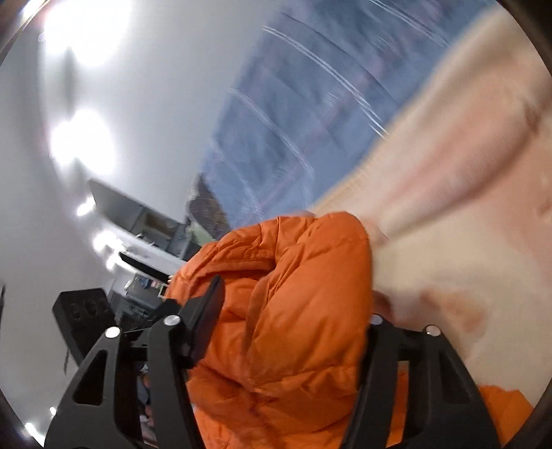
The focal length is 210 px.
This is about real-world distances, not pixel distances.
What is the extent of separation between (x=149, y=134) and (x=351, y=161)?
1.206 metres

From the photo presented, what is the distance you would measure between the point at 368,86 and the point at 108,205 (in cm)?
399.1

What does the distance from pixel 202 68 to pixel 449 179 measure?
39.99 inches

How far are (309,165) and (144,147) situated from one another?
1.146 m

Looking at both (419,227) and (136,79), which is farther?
(136,79)

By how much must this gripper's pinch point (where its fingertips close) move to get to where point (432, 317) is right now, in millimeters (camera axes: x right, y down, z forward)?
(140, 46, 8)

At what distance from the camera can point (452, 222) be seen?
6.98 inches

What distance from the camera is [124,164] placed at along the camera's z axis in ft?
4.346

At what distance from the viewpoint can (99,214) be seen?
2.696 metres

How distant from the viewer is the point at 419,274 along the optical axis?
0.603 ft

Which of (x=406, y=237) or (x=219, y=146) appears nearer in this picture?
(x=406, y=237)

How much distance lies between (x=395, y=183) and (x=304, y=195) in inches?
17.66

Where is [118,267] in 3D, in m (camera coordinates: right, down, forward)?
(-3.389, 0.922, 3.616)

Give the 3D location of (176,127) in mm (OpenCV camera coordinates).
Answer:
(-551, -548, 1010)

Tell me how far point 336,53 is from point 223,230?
109.6cm

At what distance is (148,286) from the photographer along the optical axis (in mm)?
3593

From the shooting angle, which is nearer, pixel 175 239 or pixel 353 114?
pixel 353 114

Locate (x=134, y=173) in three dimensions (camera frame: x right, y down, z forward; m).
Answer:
(-1.115, -0.407, 1.386)

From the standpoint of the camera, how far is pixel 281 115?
0.699 meters

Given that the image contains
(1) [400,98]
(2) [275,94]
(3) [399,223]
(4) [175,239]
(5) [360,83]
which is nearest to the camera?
(3) [399,223]

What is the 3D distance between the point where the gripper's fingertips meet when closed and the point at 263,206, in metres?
0.778

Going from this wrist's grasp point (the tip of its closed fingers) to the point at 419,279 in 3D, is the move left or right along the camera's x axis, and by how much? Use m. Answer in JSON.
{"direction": "right", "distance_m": 0.149}

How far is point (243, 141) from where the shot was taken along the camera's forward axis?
852 mm

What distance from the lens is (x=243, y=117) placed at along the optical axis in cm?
79.3

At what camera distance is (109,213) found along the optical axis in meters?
2.900

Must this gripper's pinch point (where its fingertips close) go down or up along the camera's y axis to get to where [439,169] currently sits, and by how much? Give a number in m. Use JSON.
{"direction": "up", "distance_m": 0.108}

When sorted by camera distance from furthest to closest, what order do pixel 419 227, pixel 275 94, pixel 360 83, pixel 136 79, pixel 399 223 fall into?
pixel 136 79 > pixel 275 94 > pixel 360 83 > pixel 399 223 > pixel 419 227
